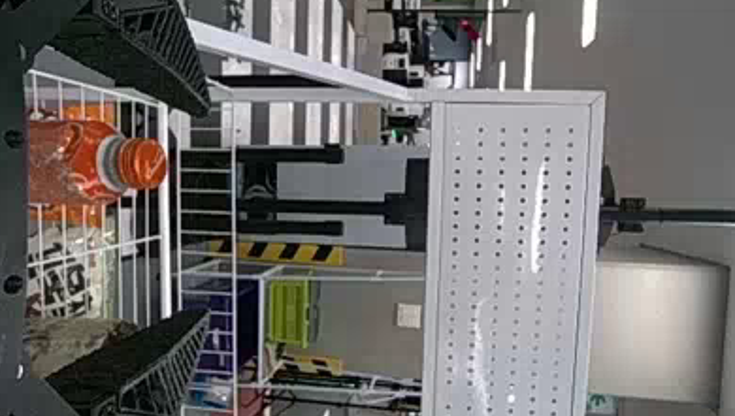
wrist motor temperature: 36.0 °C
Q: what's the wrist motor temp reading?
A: The wrist motor is at 36.0 °C.
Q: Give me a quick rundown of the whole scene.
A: Indoor space seen with the camera turned on its side. Black gripper fingers are next to a white wire basket with an orange bottle and other items in it. Beyond that are a white perforated panel, yellow-black hazard stripes, a green bin and ceiling lights.
Q: Which object has the greater depth, the orange bottle seen at [83, 162] or point [513, 313]?
A: point [513, 313]
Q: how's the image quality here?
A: Low resolution, slightly blurry
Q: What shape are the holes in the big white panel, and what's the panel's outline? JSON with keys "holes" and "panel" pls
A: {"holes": "round", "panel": "rectangular"}
